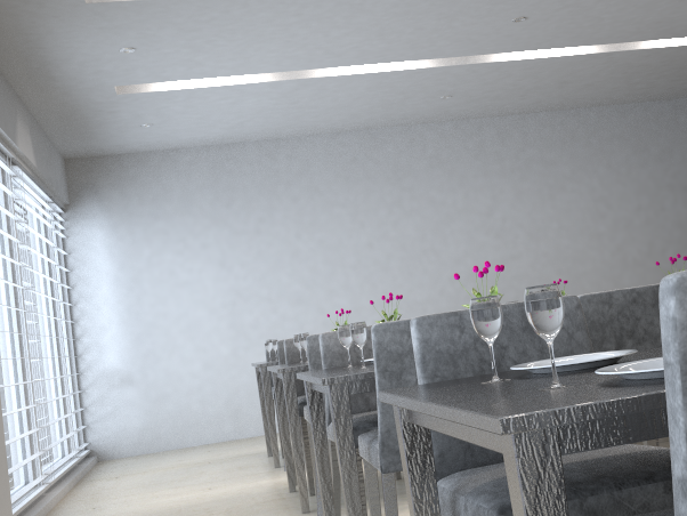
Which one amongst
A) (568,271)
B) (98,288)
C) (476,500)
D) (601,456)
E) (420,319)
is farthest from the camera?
(568,271)

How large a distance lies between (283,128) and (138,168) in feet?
4.22

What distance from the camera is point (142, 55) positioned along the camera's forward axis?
5.91 meters

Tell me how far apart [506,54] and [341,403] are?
485 centimetres

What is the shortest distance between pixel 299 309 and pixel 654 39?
3.68m

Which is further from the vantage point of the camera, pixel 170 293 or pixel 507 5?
pixel 170 293

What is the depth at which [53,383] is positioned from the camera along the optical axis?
24.9 ft

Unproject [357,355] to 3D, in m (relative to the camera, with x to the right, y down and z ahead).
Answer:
(0.05, 0.35, 3.69)

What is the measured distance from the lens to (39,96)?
6515mm

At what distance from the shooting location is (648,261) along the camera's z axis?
917cm

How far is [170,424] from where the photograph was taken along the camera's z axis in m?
8.48

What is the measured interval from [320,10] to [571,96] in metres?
3.77

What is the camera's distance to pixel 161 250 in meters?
8.59

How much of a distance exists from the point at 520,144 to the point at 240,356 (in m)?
3.15

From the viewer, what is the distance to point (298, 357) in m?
5.37

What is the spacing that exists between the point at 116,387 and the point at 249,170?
6.93 ft

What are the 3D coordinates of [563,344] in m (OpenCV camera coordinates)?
(0.45, 0.18, 2.06)

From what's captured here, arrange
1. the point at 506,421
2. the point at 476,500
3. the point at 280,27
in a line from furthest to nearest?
the point at 280,27 > the point at 476,500 > the point at 506,421

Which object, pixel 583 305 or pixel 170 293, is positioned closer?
pixel 583 305

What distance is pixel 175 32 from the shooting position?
556 cm

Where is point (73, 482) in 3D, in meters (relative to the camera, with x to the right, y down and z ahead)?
(-1.78, 1.48, 6.85)

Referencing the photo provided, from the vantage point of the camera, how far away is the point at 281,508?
184 inches

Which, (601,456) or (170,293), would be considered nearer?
(601,456)
